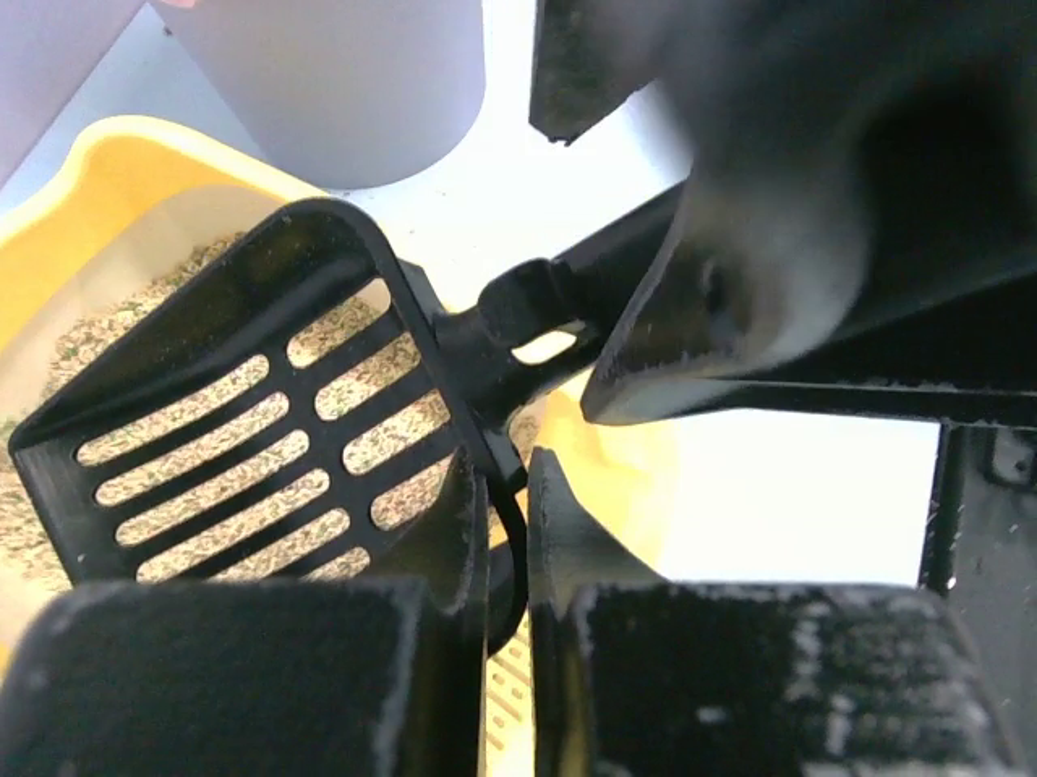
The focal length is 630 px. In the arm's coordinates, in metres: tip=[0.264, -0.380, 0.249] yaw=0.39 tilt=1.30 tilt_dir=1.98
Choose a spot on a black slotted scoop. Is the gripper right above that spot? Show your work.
Black slotted scoop: at (318, 251)
Going straight down, the gripper lands at: (509, 471)
Error right in the picture ≈ -0.044 m
Error up in the picture ≈ 0.049 m
Picture right, in the arm's axes = (cos(yaw), sin(yaw)) = (cos(0.39), sin(0.39)) = (0.925, 0.380)
Picture up, in the arm's axes = (-sin(yaw), cos(yaw)) = (-0.380, 0.925)
Move = error right * picture right + error up * picture up = -0.044 * (0.925, 0.380) + 0.049 * (-0.380, 0.925) = (-0.059, 0.029) m
Goal = tip + move = (0.264, -0.380) + (-0.059, 0.029) = (0.205, -0.351) m
Length of the move = sqrt((-0.059)^2 + 0.029^2) = 0.066 m
Lined up (within 0.02 m)? 0.066 >= 0.02, so no
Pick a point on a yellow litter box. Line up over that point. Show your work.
Yellow litter box: at (146, 190)
Going straight down, the gripper lands at: (509, 471)
Error right in the picture ≈ -0.212 m
Error up in the picture ≈ 0.201 m
Picture right, in the arm's axes = (cos(yaw), sin(yaw)) = (cos(0.39), sin(0.39)) = (0.925, 0.380)
Picture up, in the arm's axes = (-sin(yaw), cos(yaw)) = (-0.380, 0.925)
Move = error right * picture right + error up * picture up = -0.212 * (0.925, 0.380) + 0.201 * (-0.380, 0.925) = (-0.272, 0.105) m
Goal = tip + move = (0.264, -0.380) + (-0.272, 0.105) = (-0.008, -0.275) m
Length of the move = sqrt((-0.272)^2 + 0.105^2) = 0.292 m
Lined up before moving (within 0.02 m)? 0.292 >= 0.02, so no
